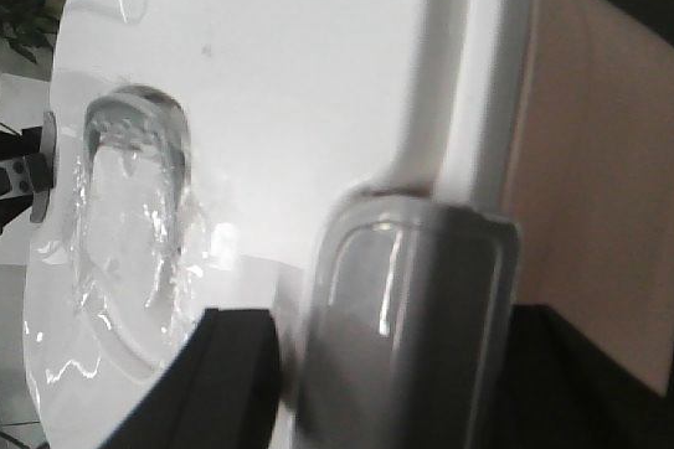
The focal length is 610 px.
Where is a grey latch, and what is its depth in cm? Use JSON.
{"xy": [407, 339], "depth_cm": 8.6}
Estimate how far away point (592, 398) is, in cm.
8.1
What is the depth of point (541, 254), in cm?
12.3
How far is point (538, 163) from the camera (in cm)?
10.9
